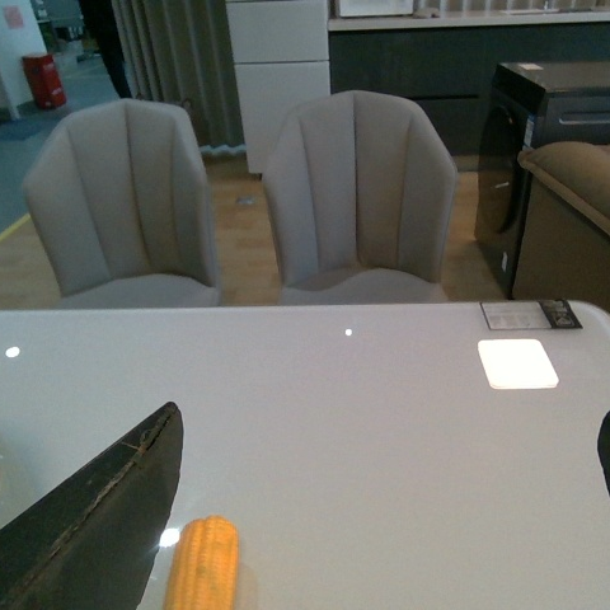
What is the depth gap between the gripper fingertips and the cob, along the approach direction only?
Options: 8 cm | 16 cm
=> 16 cm
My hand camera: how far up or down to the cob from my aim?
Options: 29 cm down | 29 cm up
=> 29 cm down
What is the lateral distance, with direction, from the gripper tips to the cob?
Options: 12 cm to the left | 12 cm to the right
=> 12 cm to the left
